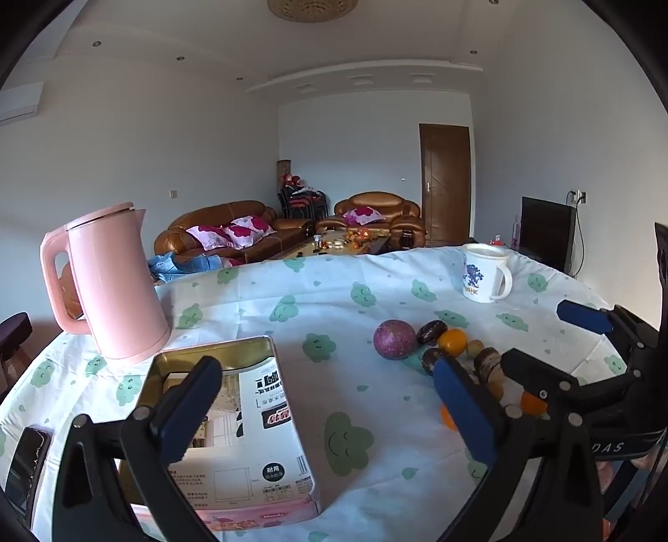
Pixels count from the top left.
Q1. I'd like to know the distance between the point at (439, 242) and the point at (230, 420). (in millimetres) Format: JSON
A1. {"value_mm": 4473}

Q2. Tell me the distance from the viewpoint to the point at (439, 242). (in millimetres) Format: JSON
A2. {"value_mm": 4096}

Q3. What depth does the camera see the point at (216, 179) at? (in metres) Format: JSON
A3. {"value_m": 3.034}

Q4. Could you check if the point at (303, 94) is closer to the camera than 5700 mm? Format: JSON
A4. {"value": true}

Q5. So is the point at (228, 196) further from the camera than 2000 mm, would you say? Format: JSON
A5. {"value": true}

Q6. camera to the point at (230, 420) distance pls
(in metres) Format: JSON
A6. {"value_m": 0.217}

